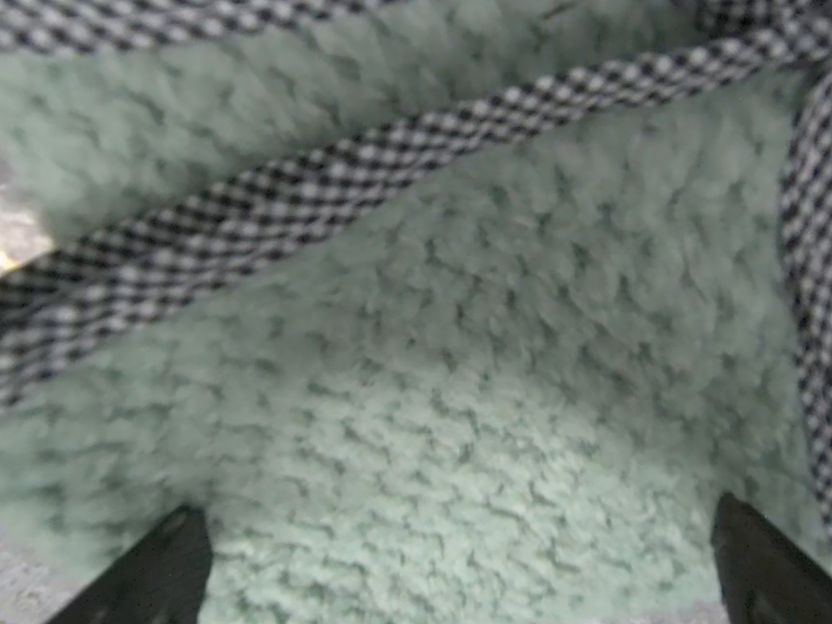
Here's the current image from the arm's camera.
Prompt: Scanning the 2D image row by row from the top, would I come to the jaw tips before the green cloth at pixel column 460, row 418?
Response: No

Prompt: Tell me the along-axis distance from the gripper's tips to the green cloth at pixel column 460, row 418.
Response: 0.2 in

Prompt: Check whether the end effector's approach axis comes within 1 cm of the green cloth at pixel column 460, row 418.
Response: No

